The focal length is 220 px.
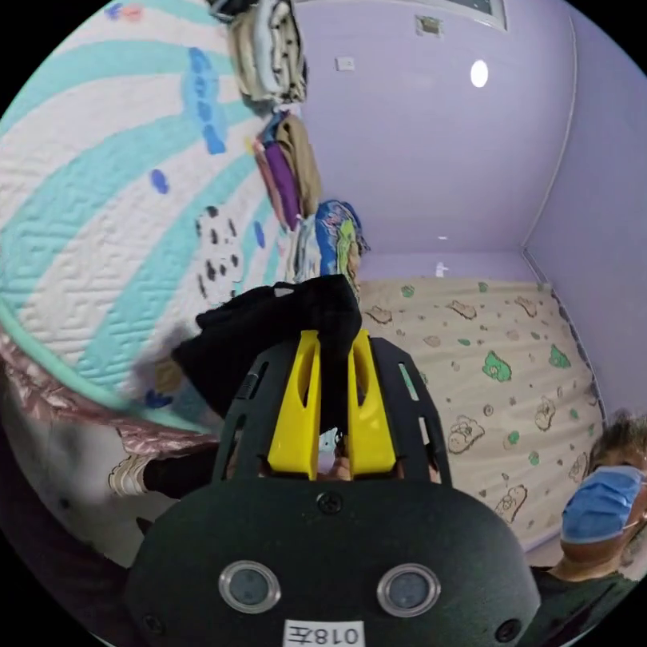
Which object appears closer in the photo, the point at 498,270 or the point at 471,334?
the point at 471,334

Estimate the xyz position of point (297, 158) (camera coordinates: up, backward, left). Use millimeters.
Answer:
(546, -630, 92)

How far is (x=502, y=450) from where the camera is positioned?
1033 mm

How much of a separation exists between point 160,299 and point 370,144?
186.5 cm

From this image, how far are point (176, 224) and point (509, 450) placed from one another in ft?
6.205

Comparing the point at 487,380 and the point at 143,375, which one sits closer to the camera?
the point at 143,375

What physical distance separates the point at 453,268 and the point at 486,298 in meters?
0.491

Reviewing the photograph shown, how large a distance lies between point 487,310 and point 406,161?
1415 mm

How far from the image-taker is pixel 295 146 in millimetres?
593

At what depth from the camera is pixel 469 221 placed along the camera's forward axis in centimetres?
184.1

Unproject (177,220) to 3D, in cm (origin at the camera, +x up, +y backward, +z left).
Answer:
(15.5, -28.0, 22.1)

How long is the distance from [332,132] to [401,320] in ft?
5.118

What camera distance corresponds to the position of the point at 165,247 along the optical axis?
0.848 ft

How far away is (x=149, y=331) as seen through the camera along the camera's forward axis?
22.8 centimetres

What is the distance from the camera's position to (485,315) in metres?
1.567

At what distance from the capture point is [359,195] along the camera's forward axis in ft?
5.808

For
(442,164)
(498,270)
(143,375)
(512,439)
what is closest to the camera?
(143,375)

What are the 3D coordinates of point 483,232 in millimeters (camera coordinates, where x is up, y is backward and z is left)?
(984, -1912, -1692)

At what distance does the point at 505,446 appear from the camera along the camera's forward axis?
103.6 centimetres

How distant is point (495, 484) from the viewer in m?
0.932

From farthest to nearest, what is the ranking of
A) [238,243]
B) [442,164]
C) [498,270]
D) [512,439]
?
[498,270], [442,164], [512,439], [238,243]

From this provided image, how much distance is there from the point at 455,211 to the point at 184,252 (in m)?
2.312
